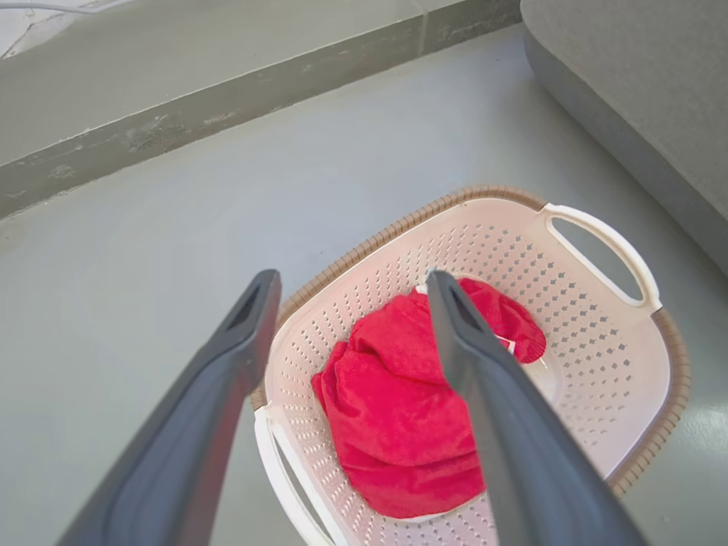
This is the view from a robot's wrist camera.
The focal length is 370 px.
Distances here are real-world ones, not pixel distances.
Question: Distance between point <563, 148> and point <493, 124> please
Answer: 10.2 centimetres

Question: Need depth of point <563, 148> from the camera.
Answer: 52.2 centimetres

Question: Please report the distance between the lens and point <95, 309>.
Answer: 42.5 centimetres

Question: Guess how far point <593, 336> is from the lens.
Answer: 33.9 centimetres

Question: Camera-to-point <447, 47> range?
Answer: 60.5 centimetres

